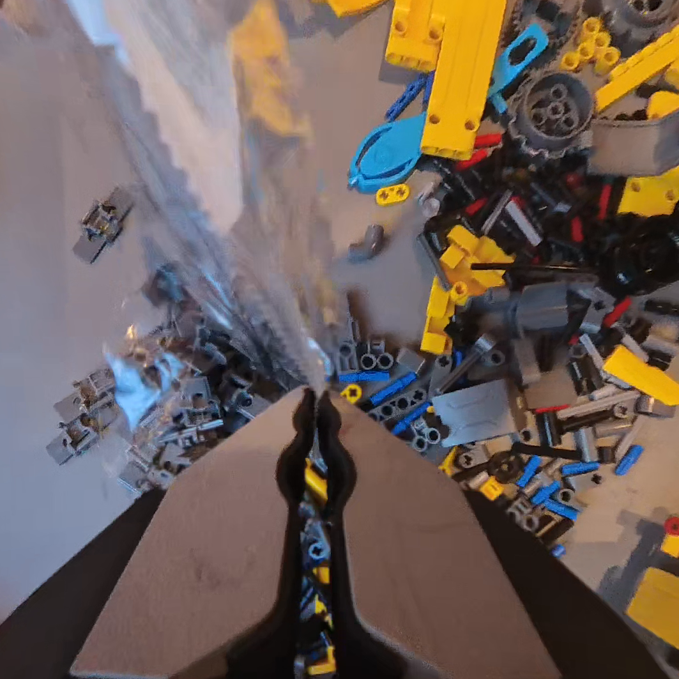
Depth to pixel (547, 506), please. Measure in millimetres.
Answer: 236
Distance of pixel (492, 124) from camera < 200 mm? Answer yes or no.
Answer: No.
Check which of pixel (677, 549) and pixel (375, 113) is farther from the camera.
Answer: pixel (375, 113)
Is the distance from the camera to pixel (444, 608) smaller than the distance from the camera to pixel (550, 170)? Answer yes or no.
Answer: Yes.
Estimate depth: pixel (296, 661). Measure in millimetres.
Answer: 216
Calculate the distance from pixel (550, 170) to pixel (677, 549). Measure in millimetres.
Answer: 180
